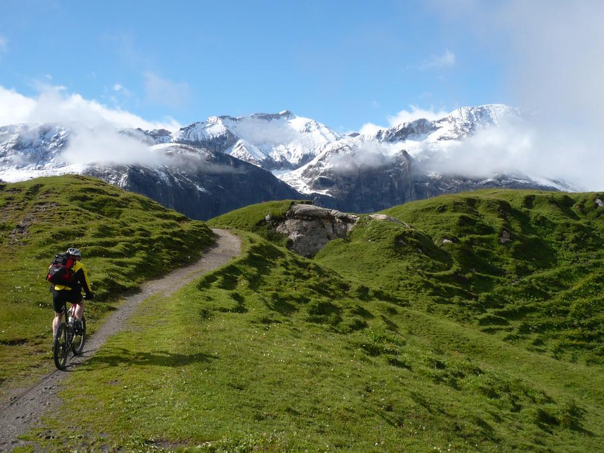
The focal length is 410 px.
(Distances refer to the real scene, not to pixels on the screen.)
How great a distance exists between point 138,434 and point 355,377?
13.5m

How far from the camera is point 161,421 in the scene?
1403cm

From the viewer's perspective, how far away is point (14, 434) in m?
12.8

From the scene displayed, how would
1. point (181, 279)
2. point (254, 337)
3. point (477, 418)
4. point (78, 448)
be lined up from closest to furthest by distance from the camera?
point (78, 448) < point (477, 418) < point (254, 337) < point (181, 279)

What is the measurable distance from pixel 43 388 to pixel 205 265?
3367cm

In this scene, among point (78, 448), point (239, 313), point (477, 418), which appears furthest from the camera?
point (239, 313)

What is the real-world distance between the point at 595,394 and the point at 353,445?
112 feet

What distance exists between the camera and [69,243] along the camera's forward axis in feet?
142

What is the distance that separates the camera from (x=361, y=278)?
60.8m

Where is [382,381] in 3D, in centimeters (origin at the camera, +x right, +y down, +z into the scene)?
(470, 911, 2401)

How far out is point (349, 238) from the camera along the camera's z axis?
7819 centimetres

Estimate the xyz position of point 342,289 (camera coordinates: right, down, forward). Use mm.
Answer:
(4957, 7768, 50255)

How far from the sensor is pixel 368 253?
70239mm

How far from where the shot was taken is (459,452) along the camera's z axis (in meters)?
18.5

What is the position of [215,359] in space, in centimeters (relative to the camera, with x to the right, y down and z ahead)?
(-449, 690, 2108)

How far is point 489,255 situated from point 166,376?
72306mm

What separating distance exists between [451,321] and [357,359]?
2913 cm

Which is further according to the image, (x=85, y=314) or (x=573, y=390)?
(x=573, y=390)

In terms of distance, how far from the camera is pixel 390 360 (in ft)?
95.3

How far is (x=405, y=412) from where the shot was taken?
67.9 ft

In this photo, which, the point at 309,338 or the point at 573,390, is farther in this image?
the point at 573,390

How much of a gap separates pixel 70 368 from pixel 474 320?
49.0 metres

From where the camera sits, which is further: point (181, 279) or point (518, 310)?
point (518, 310)
